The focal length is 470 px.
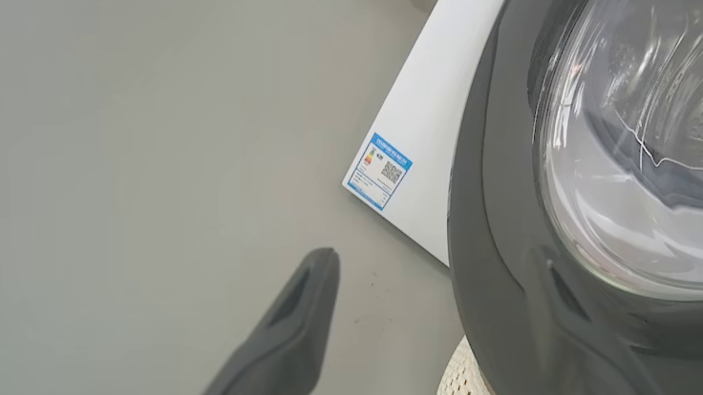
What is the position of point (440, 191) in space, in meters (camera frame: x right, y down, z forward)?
(0.128, -0.007, 0.641)

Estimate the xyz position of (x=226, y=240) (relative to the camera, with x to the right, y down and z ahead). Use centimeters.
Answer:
(-15.3, 5.7, 62.7)

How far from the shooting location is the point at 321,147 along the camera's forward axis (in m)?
0.81

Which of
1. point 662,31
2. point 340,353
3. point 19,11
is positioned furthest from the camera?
point 19,11

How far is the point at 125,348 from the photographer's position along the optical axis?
1.639ft

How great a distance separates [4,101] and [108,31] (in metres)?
0.22

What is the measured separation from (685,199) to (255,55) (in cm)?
75.7

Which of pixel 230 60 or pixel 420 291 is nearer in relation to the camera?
pixel 420 291

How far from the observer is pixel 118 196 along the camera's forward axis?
2.019 ft

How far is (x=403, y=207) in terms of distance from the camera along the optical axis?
0.69 meters

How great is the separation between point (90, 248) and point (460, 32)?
1.563 feet

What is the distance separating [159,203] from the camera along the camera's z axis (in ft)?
2.06

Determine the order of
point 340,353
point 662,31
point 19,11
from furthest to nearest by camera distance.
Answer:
point 19,11, point 340,353, point 662,31

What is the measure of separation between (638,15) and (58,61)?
75.2 centimetres

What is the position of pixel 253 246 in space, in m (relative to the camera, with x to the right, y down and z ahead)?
(-0.122, 0.066, 0.635)

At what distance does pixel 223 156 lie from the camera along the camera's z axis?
2.363ft

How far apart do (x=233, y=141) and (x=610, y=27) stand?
21.22 inches

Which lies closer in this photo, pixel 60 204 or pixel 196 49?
pixel 60 204

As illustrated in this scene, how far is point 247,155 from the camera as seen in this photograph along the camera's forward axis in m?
0.74

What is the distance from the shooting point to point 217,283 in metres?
0.58

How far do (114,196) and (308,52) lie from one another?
522 mm

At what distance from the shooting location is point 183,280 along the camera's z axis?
570 mm

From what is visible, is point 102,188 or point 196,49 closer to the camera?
point 102,188
